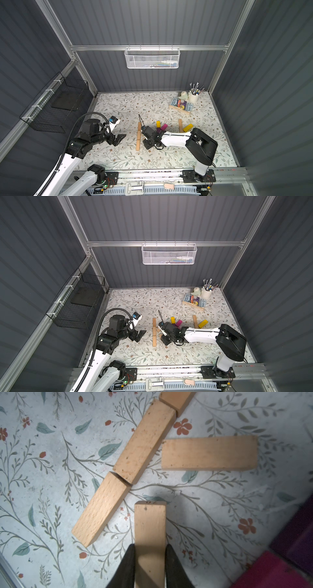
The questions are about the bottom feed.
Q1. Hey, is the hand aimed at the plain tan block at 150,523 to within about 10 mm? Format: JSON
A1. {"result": false}

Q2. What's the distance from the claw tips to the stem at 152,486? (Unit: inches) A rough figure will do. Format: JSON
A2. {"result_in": 2}

